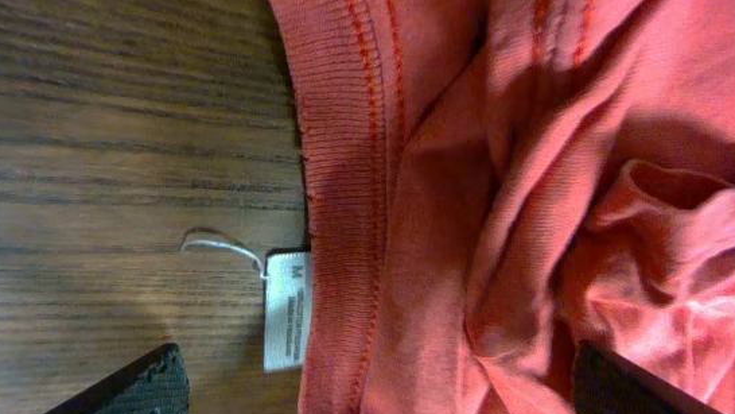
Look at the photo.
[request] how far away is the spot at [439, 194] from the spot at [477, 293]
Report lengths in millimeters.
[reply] 24 mm
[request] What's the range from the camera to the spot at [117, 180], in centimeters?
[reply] 8.5 cm
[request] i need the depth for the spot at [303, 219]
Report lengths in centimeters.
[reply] 10.2 cm
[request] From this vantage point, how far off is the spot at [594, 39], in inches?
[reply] 3.2 in
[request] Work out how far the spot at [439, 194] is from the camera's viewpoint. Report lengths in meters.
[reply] 0.095 m
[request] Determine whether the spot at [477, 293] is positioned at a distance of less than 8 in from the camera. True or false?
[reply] true
